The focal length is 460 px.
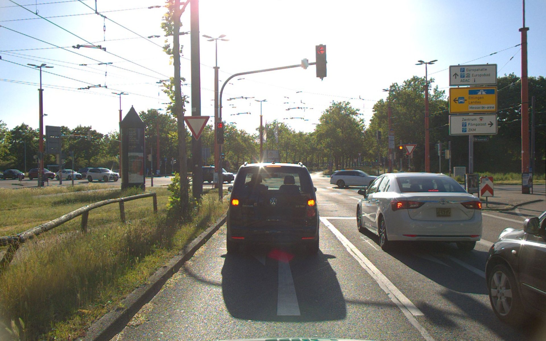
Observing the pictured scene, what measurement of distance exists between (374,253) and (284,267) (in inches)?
74.4

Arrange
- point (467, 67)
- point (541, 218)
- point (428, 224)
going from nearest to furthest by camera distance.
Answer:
point (541, 218)
point (428, 224)
point (467, 67)

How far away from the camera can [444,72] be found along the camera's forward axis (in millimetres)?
22481

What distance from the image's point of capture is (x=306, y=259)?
7.85 meters

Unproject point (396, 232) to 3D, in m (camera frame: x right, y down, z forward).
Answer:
(2.19, 1.14, 8.44)

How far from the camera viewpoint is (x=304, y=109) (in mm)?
36383

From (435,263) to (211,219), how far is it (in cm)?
656

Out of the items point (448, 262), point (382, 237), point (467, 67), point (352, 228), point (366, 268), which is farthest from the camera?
point (467, 67)

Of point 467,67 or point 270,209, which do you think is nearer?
point 270,209

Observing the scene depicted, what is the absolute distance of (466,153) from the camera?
74.4 meters

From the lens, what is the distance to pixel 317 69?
55.4 feet

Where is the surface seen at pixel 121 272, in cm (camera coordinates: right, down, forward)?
(-192, 122, 563)

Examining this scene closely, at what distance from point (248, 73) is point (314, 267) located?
11.6 m

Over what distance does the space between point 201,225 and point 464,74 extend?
16.6 m

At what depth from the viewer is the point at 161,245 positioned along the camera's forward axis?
8017 millimetres

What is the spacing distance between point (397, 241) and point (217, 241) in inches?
147

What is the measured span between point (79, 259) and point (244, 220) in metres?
2.94

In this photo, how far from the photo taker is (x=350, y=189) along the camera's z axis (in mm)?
35600

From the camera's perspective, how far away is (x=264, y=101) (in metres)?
79.8

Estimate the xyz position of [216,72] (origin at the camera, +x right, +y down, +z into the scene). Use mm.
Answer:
(-5291, -7893, 39972)

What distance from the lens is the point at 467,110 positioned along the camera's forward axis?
880 inches

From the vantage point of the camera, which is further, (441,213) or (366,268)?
(441,213)

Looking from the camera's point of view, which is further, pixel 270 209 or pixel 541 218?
pixel 270 209
